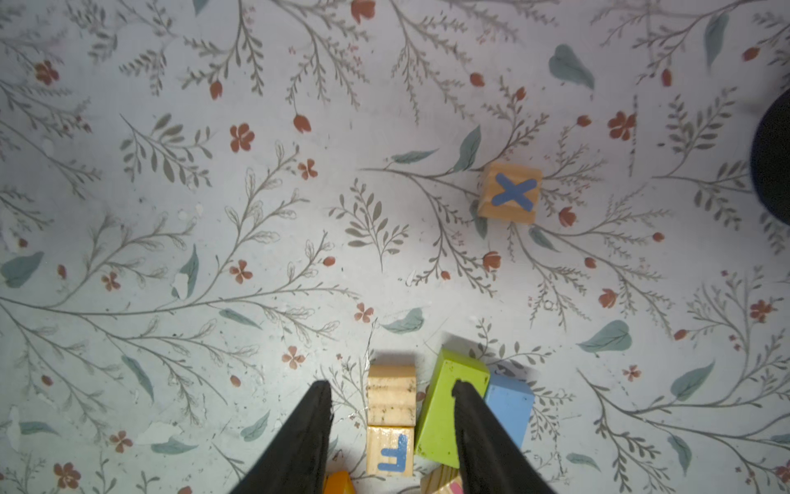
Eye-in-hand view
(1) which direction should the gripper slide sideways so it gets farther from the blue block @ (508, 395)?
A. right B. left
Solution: B.
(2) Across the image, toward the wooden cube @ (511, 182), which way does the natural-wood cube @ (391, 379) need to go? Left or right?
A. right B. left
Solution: A.
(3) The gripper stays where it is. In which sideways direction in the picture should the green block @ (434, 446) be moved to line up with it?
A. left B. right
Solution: A.
